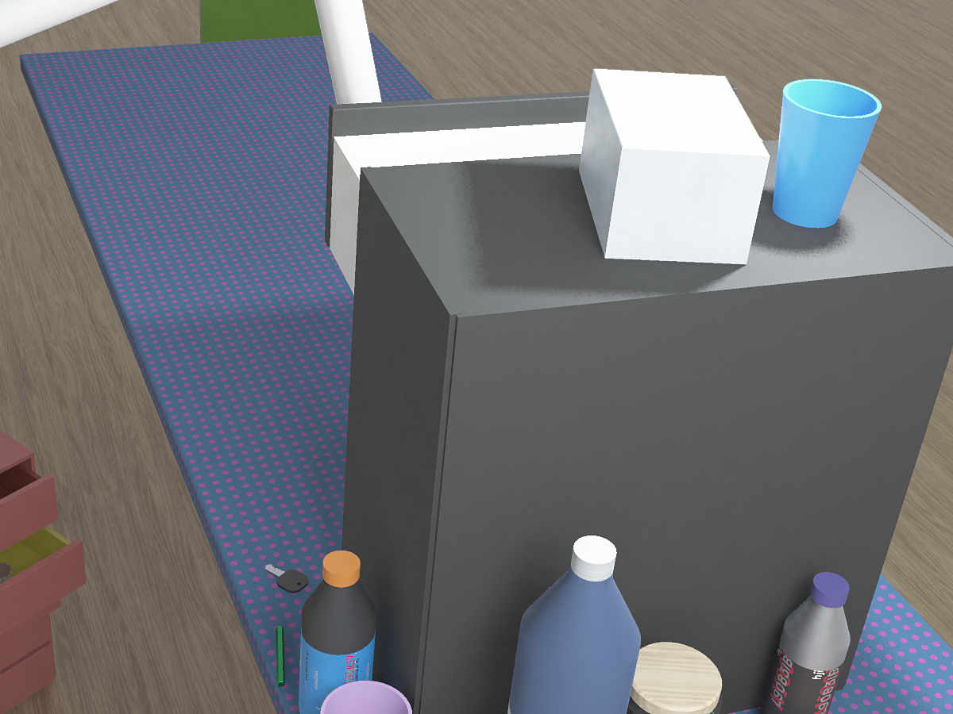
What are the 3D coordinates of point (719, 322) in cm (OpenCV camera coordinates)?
(17.6, -2.5, 103.9)

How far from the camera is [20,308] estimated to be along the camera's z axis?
345.5 centimetres

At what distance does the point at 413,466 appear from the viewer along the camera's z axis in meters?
1.086

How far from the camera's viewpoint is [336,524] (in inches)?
58.07

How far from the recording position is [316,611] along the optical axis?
1166 mm

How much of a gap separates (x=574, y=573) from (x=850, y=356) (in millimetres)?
286

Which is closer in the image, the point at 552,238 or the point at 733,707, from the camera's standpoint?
the point at 552,238

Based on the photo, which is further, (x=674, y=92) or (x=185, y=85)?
(x=185, y=85)

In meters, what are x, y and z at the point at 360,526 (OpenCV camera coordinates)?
(-0.102, 0.150, 1.268)

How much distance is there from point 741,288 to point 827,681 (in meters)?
0.391

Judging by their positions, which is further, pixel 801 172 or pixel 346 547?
pixel 346 547

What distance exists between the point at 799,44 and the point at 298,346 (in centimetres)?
421.8

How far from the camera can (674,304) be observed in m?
1.016

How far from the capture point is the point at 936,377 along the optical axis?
1.148 meters

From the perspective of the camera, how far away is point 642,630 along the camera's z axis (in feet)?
3.930

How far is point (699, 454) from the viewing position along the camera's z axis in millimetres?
1107

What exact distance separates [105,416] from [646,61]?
2820 mm
